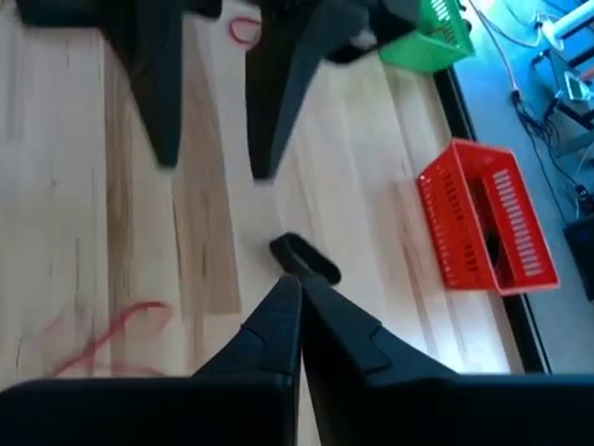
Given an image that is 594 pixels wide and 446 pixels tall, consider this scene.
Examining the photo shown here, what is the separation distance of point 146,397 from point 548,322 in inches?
99.39

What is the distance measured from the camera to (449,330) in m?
0.393

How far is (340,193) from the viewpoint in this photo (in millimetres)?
370

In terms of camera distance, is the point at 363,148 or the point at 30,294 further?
the point at 363,148

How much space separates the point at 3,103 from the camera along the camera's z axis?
0.758ft

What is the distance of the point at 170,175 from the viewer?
11.00 inches

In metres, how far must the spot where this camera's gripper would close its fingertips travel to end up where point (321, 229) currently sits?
0.234

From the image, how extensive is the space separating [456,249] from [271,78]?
0.953ft

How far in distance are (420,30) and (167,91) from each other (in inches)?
19.82

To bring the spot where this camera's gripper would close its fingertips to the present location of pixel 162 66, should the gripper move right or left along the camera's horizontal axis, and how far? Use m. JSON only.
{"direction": "left", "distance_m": 0.046}

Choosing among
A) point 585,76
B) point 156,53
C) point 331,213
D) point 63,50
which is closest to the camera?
point 156,53

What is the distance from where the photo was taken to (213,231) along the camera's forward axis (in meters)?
0.285

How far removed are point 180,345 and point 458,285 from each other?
271 mm

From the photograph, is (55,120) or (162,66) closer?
(162,66)

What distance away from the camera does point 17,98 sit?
237 mm

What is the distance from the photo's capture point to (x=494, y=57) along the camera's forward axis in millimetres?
2915

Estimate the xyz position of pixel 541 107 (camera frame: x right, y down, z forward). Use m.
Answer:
(1.751, -0.834, 3.013)

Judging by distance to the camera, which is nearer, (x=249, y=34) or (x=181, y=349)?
(x=181, y=349)

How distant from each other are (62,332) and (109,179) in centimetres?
9.9

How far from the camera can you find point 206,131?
12.17 inches

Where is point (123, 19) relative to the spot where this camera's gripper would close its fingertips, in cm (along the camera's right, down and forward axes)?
(-6.5, -9.3, 3.0)

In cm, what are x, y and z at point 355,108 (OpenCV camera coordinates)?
(6.0, -11.9, 42.4)

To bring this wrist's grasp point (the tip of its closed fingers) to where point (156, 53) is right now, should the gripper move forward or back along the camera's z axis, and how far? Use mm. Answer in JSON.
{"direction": "forward", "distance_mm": 18}

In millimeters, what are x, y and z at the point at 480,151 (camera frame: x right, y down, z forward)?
(188, -73, 428)

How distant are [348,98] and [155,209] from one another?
0.248m

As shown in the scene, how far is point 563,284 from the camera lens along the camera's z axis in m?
2.369

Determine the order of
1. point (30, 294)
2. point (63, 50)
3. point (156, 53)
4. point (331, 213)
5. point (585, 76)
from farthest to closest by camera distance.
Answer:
1. point (585, 76)
2. point (331, 213)
3. point (63, 50)
4. point (30, 294)
5. point (156, 53)
